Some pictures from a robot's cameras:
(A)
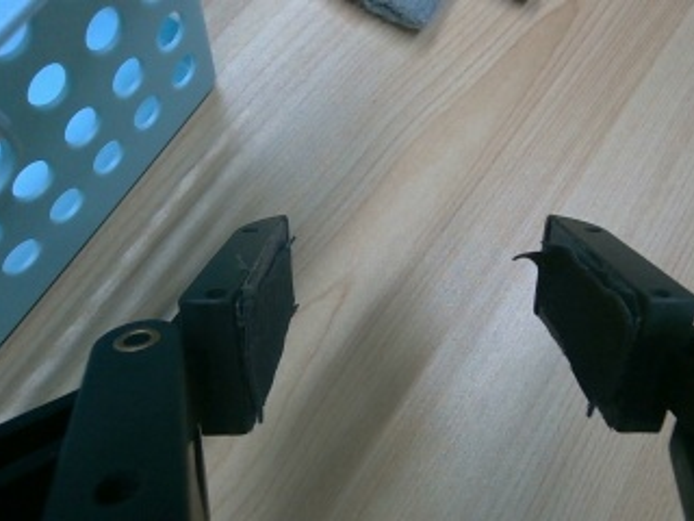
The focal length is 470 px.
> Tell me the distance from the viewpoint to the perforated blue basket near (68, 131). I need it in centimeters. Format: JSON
{"value_cm": 10.3}
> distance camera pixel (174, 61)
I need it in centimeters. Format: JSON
{"value_cm": 12.3}
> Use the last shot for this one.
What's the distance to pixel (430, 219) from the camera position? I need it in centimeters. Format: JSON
{"value_cm": 14.9}
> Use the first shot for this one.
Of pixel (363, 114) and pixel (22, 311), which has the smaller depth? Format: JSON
{"value": "pixel (22, 311)"}
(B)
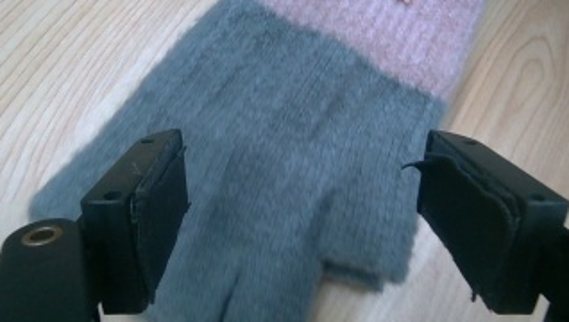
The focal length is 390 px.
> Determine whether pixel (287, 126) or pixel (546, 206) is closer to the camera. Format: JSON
{"value": "pixel (546, 206)"}
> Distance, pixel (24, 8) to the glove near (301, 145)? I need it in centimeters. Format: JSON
{"value_cm": 12.8}
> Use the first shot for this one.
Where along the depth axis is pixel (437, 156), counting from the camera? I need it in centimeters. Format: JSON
{"value_cm": 15.5}
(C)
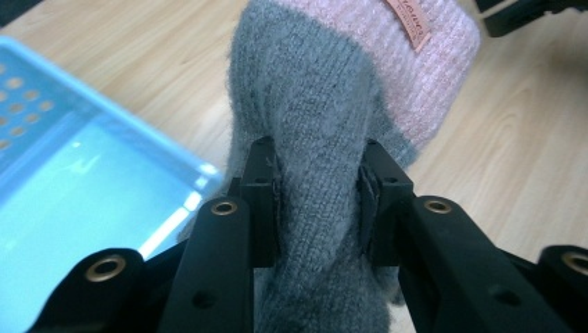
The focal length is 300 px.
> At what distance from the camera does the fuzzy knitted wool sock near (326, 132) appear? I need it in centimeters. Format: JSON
{"value_cm": 8.2}
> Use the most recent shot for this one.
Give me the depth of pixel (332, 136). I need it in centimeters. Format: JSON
{"value_cm": 8.2}
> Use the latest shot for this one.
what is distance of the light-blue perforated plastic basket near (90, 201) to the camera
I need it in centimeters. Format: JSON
{"value_cm": 25.8}
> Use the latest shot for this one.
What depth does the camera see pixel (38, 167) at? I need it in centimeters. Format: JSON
{"value_cm": 26.7}
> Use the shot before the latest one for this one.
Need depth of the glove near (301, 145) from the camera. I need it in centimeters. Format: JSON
{"value_cm": 14.5}
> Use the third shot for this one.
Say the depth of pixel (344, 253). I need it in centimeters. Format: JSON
{"value_cm": 8.4}
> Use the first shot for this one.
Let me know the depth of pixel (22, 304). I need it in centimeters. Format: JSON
{"value_cm": 12.7}
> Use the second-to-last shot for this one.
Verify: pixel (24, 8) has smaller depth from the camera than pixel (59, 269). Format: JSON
{"value": false}
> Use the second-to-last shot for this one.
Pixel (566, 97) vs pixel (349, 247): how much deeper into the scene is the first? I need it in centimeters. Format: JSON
{"value_cm": 3.7}
